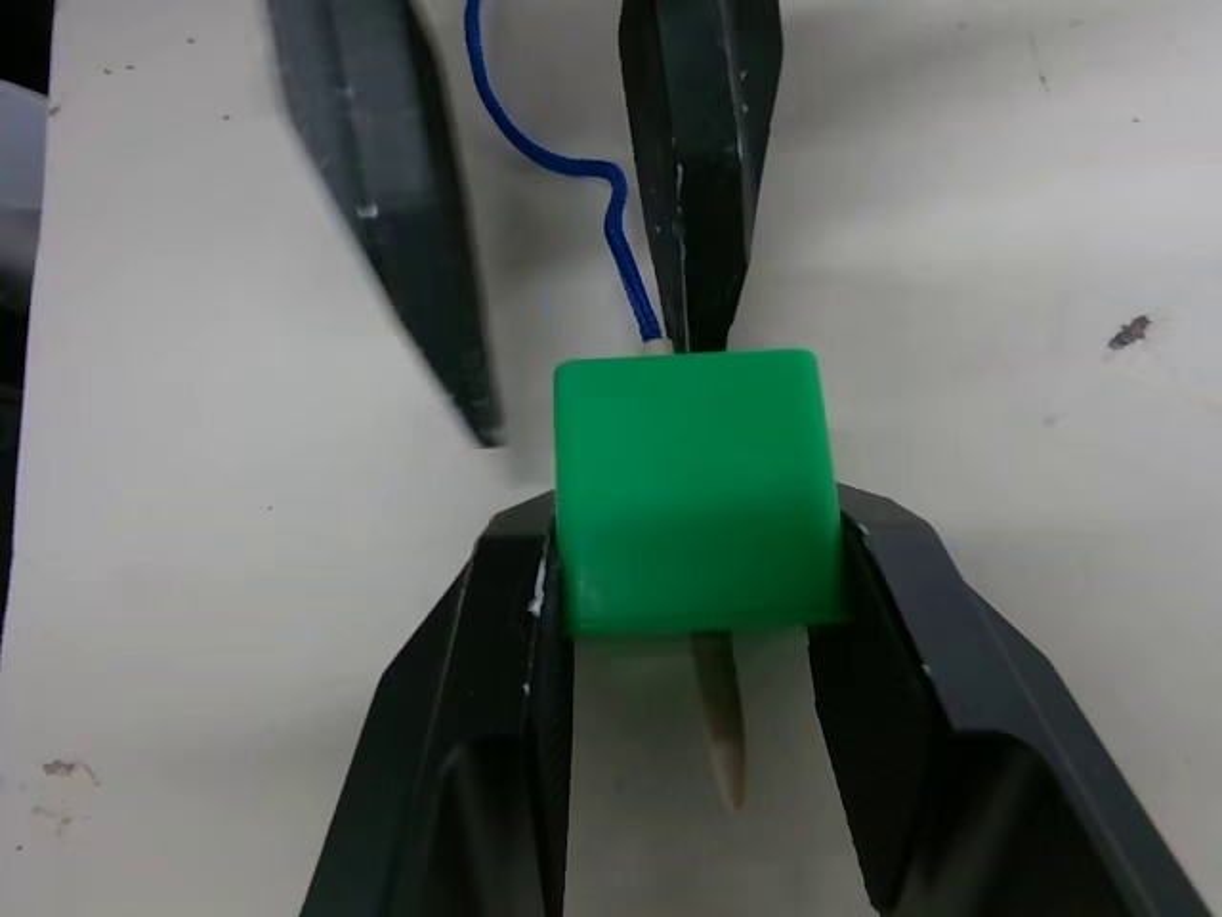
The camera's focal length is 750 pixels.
Before the grasp: does the green block at <697, 511> fit within a 10 millimetres grip aperture? Answer: no
What distance is the green block at <697, 511> from the camera at? Use mm. Tell me briefly. Answer: The depth of the green block at <697, 511> is 74 millimetres.
